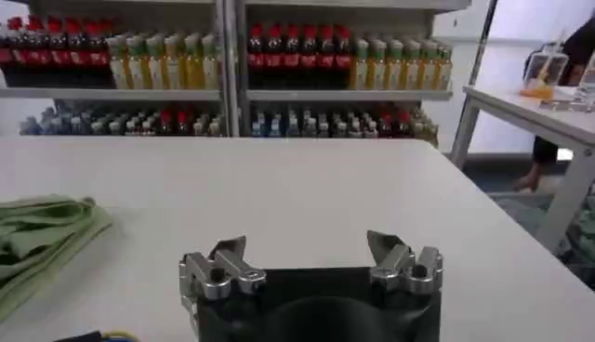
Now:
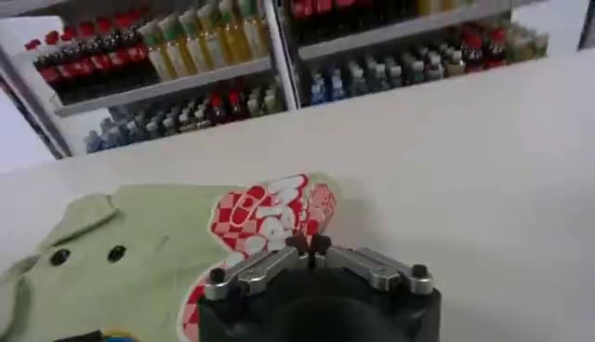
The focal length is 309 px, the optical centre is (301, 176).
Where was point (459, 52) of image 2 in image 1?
[375, 123]
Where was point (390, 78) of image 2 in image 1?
[318, 130]
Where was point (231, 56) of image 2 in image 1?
[187, 82]
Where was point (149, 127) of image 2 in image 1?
[94, 126]
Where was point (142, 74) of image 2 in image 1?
[100, 78]
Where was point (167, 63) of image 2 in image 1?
[126, 74]
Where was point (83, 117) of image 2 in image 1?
[24, 102]
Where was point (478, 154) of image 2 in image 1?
[311, 186]
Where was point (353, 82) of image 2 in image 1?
[289, 127]
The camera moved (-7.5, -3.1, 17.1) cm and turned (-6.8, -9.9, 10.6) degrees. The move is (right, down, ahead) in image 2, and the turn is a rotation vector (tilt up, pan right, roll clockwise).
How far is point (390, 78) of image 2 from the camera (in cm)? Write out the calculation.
Match in image 1: (318, 130)
Lens distortion: small
Corrected for the turn = (318, 130) rotated by (6.8, 9.9, -10.6) degrees = (361, 83)
Parallax in x = 361 − 390 = -29 px
Pixels from centre = 361 − 301 = 60 px
Depth = (focal length × move right − pixels from centre × move ahead) ÷ parallax = (309 × (-7.5) − 60 × 17.1) ÷ (-29) = (-2317.5 − 1026) ÷ (-29) = -3343.5 ÷ (-29) = 115.3 cm
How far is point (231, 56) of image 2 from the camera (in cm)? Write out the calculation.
Match in image 1: (187, 82)
Lens distortion: small
Corrected for the turn = (187, 82) rotated by (6.8, 9.9, -10.6) degrees = (223, 64)
Parallax in x = 223 − 231 = -8 px, too small to triangulate
Depth ≈ 113.1 cm
